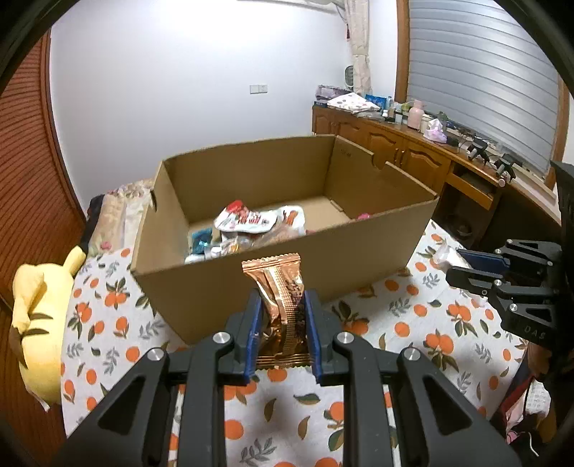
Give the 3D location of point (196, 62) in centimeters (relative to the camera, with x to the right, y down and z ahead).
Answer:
(-73.3, -144.9, 127.3)

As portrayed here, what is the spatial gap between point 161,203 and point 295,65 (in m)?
2.151

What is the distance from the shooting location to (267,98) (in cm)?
176.5

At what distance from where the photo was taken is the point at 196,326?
179mm

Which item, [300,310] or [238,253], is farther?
[238,253]

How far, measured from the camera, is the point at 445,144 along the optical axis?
42.26 inches

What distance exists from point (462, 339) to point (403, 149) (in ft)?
4.612

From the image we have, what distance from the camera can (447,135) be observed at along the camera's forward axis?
1110 millimetres

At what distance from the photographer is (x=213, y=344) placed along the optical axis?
74 mm

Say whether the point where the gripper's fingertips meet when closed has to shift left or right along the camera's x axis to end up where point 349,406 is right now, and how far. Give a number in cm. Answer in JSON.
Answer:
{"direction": "right", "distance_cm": 2.0}

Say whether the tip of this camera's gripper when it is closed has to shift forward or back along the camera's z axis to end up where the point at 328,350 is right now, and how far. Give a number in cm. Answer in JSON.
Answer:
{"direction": "back", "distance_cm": 5.6}

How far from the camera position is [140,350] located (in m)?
0.186

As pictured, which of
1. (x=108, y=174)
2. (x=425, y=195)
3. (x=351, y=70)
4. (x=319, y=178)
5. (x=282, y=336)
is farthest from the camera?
(x=351, y=70)

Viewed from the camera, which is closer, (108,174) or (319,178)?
(319,178)

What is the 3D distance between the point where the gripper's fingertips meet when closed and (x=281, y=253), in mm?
33

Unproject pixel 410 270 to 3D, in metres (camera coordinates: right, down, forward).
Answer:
(0.182, 0.046, 0.283)

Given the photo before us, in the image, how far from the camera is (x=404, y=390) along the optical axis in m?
0.054

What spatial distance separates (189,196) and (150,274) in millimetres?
238

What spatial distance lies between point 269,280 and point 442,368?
22.6 centimetres

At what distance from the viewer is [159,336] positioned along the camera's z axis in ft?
0.667

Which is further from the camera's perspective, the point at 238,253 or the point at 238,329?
the point at 238,253

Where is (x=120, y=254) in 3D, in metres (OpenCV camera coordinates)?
(-0.279, 0.028, 0.298)

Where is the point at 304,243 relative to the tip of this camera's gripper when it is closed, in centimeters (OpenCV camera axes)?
(1.4, -3.1, 2.6)

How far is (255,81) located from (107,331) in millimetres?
2086

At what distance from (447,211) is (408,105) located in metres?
0.911

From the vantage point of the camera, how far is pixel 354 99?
1601mm

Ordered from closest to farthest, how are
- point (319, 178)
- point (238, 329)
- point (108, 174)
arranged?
point (238, 329) → point (319, 178) → point (108, 174)
